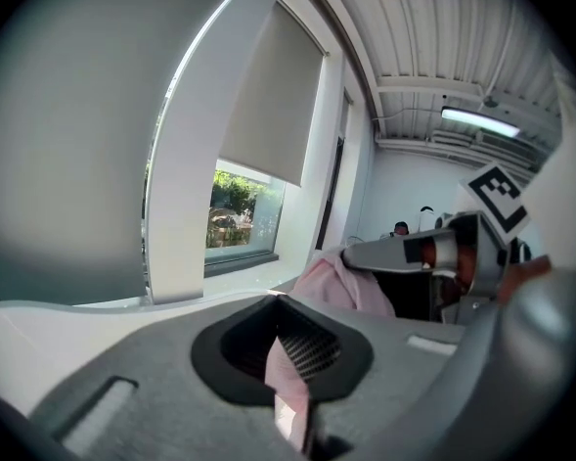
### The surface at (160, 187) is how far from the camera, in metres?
About 0.338 m.

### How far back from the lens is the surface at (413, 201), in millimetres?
About 2431 mm.

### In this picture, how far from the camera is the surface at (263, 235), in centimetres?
130.0 cm, roughly.

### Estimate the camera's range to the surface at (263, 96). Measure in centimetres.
It's about 65.6 cm away.

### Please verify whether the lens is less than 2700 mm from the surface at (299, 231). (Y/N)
Y

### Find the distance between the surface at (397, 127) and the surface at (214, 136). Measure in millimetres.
Straight line: 3447 mm.

